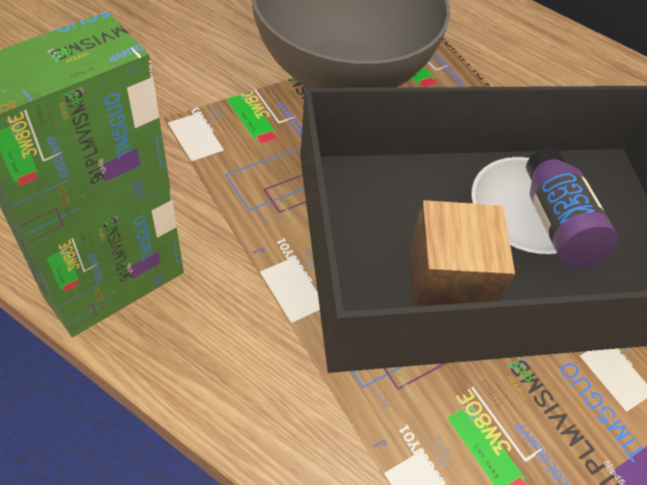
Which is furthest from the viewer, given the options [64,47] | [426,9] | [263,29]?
[426,9]

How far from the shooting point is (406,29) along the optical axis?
0.659m

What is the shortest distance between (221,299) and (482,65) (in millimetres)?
362

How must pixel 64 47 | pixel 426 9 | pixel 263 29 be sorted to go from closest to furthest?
pixel 64 47 < pixel 263 29 < pixel 426 9

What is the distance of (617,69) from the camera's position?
0.693m

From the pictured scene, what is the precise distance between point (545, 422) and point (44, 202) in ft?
1.116

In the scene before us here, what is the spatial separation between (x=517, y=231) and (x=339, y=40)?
0.266 metres

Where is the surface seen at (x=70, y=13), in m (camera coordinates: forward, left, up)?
(0.674, 0.239, 0.217)

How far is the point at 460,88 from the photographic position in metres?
0.542

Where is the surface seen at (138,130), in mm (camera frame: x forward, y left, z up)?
(383, 100, 61)

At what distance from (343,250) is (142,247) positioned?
0.151 meters

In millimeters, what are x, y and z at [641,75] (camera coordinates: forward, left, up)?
(691, -325, 171)

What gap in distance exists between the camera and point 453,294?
480 millimetres

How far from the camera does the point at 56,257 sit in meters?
0.410

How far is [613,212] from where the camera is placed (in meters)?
0.574

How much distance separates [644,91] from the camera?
22.16 inches

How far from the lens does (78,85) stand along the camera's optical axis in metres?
0.337

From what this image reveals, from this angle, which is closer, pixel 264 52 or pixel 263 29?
pixel 263 29

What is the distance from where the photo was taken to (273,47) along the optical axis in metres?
0.574

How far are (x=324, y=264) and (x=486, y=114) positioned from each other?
208mm

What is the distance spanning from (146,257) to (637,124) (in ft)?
1.405
